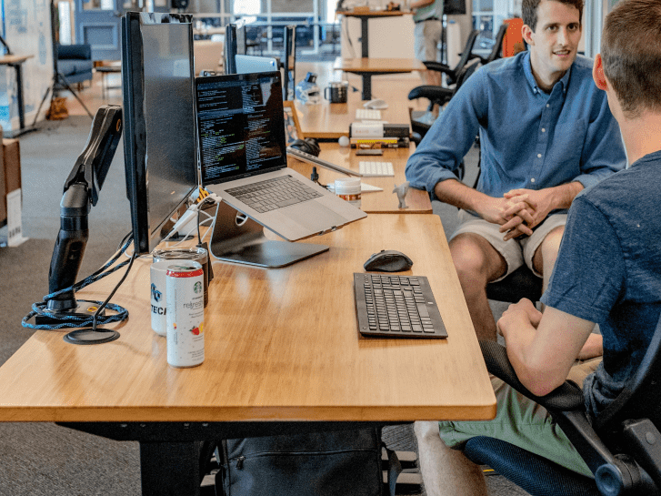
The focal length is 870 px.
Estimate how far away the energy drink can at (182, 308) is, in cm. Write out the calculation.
Edges: (184, 262), (184, 367)
Physical size ≈ 15.8 cm
Apparent size = 367 - 262 = 105 px
Depth = focal length × physical size / apparent size = 870 × 15.8 / 105 = 130.9 cm
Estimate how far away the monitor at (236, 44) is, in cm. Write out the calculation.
Edges: (235, 22), (235, 73)
Physical size ≈ 19.7 cm
Apparent size = 73 - 22 = 51 px
Depth = focal length × physical size / apparent size = 870 × 19.7 / 51 = 336.1 cm
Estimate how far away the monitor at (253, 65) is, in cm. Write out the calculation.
Edges: (234, 64), (278, 64)
Physical size ≈ 16.2 cm
Apparent size = 278 - 234 = 44 px
Depth = focal length × physical size / apparent size = 870 × 16.2 / 44 = 320.3 cm
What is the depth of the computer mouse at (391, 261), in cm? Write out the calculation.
Edges: (364, 262), (412, 262)
Physical size ≈ 10.2 cm
Apparent size = 412 - 364 = 48 px
Depth = focal length × physical size / apparent size = 870 × 10.2 / 48 = 184.9 cm
